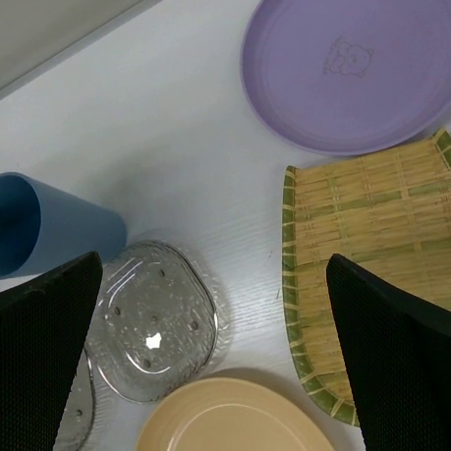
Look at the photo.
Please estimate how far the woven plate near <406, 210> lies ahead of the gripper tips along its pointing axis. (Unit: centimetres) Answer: Approx. 11.5cm.
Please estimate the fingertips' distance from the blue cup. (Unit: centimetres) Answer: Approx. 20.0cm.
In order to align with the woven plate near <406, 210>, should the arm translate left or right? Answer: Right.
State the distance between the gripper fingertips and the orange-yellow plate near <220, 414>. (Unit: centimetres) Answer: Approx. 25.0cm.
